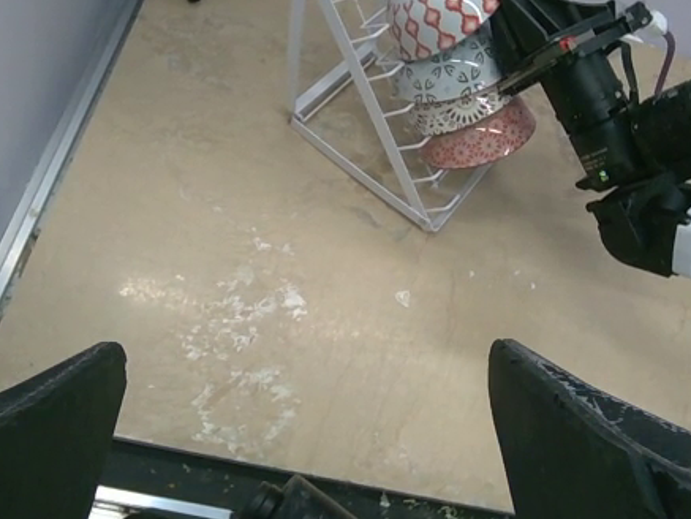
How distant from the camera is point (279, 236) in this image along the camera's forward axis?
1.966 feet

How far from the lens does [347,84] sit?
2.326ft

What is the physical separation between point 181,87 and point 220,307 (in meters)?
0.251

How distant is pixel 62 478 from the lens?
0.379ft

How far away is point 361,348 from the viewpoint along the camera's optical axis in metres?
0.572

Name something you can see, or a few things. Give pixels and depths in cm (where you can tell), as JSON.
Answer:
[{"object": "cream-white bowl", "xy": [454, 78], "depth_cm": 53.5}, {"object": "red bowl", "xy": [476, 143], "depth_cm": 57.0}, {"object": "tilted white wire dish rack", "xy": [340, 70]}, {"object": "counter", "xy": [301, 276], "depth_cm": 58.7}]

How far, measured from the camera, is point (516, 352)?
0.424ft

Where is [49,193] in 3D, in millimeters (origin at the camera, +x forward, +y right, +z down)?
(567, -276, -61)

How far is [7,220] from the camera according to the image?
0.547 m

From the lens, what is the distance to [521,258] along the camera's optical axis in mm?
670

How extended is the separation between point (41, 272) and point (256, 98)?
0.942 ft

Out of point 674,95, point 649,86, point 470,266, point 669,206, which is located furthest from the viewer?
point 649,86

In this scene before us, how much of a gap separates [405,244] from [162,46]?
0.341 meters

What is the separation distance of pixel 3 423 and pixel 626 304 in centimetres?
69.1

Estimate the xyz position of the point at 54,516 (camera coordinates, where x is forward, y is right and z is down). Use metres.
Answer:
(0.112, -0.053, 0.047)

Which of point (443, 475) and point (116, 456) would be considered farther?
point (443, 475)

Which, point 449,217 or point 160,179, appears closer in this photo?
point 160,179

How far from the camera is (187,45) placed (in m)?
0.673
